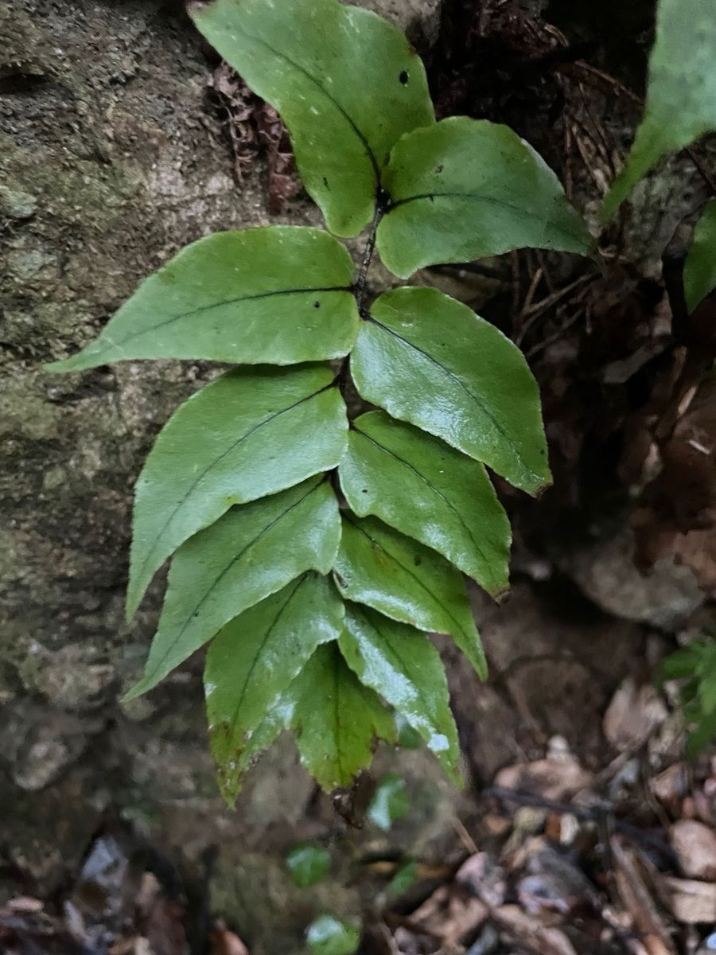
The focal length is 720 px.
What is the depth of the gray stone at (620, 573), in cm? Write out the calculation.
Edge pixels: (576, 547), (687, 620)
Real size ≈ 7.1 cm
Size in pixels = √((687 − 576)² + (620 − 547)²) = 133 px
Distance = focal length × real size / size in pixels = 720 × 7.1 / 133 = 38.4 cm
